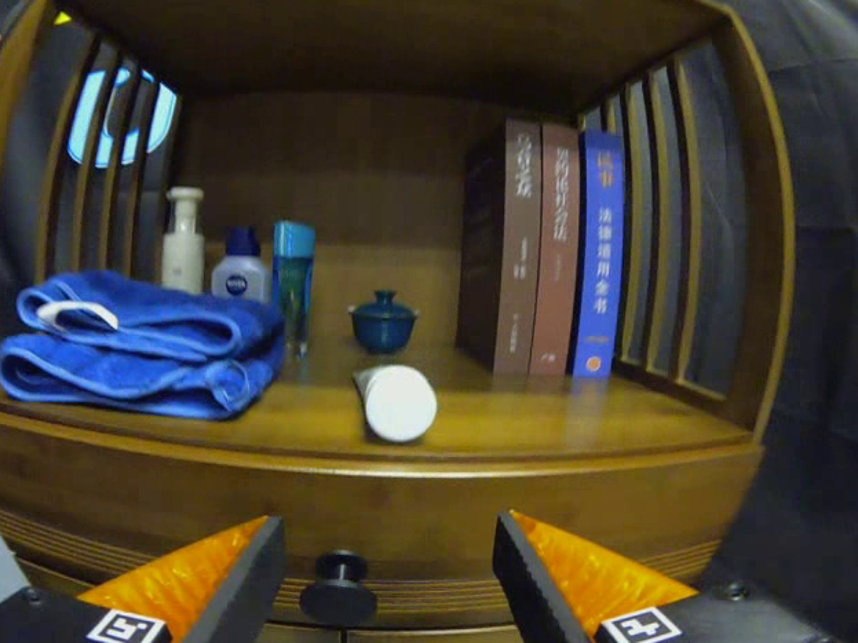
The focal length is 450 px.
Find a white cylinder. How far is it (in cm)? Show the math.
Pixel: (397, 391)
Opposite edges: (363, 411), (433, 392)
Size in the image = √((433 - 363)² + (411 - 392)²) = 73 px
Actual size ≈ 3.6 cm
Depth = focal length · actual size / size in the image = 450 · 3.6 / 73 = 22.2 cm
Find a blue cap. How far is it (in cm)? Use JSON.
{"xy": [292, 237], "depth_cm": 39.0}
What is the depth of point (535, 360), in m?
0.40
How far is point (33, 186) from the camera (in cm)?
71.8
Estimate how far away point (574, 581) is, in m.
0.09
